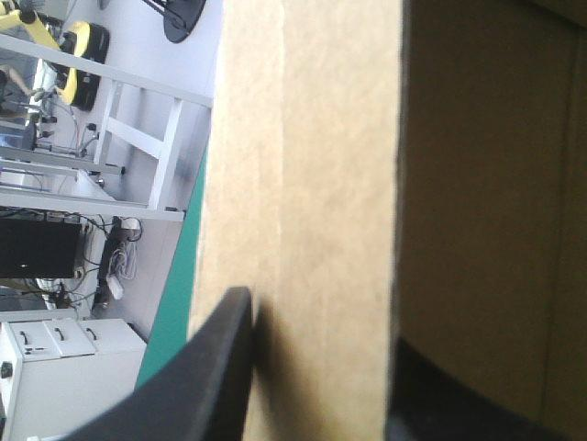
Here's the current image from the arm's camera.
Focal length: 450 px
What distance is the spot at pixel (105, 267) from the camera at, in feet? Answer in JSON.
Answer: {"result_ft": 7.8}
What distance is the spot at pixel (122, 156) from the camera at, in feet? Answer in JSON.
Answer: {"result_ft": 8.2}
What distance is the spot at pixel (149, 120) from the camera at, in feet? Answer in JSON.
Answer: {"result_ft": 7.5}
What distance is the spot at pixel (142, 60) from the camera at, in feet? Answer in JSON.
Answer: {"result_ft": 8.0}
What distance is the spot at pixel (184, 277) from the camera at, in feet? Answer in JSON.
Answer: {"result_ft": 1.4}
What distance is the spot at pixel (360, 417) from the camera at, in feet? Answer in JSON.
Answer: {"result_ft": 0.2}
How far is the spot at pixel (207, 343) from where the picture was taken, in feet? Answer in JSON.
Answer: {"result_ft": 0.3}
